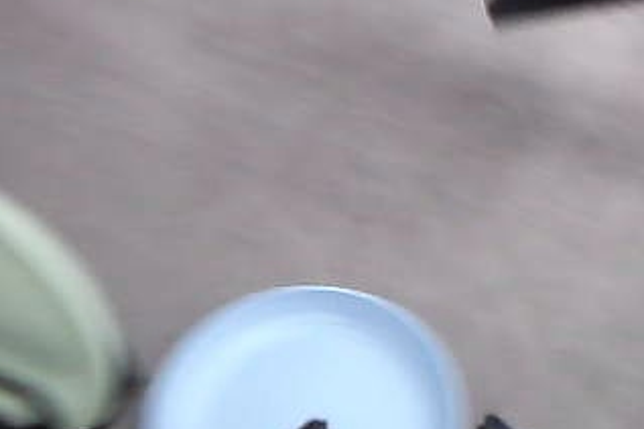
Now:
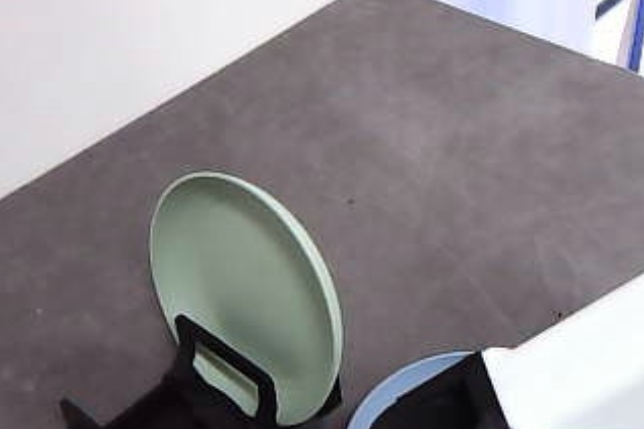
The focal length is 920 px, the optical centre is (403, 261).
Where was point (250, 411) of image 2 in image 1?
[23, 424]
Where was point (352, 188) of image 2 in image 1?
[92, 114]
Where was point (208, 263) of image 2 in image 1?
out of view
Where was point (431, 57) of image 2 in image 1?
out of view
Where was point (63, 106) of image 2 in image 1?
out of view
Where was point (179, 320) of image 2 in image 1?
out of view
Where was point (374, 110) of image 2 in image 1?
[100, 11]
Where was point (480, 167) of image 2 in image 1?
[238, 59]
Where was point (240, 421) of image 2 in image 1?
out of view
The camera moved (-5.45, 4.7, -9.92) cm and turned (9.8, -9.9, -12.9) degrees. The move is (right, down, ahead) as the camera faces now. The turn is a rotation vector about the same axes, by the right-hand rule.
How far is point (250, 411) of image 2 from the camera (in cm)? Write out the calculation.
Same point in image 1: (23, 424)
Lens distortion: small
Corrected for the turn = (23, 424) rotated by (-9.8, 9.9, 12.9) degrees = (144, 506)
Shift in x = 144 − 250 = -106 px
Pixels from centre = 144 − 403 = -259 px
Depth = (focal length × move right − pixels from centre × move ahead) ÷ shift = (920 × (-5.45) − (-259) × (-9.92)) ÷ (-106) = (-5014 − 2569.28) ÷ (-106) = -7583.28 ÷ (-106) = 71.5 cm
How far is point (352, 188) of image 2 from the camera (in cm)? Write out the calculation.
Same point in image 1: (92, 114)
Lens distortion: small
Corrected for the turn = (92, 114) rotated by (-9.8, 9.9, 12.9) degrees = (284, 230)
Shift in x = 284 − 352 = -68 px
Pixels from centre = 284 − 403 = -119 px
Depth = (focal length × move right − pixels from centre × move ahead) ÷ shift = (920 × (-5.45) − (-119) × (-9.92)) ÷ (-68) = (-5014 − 1180.48) ÷ (-68) = -6194.48 ÷ (-68) = 91.1 cm
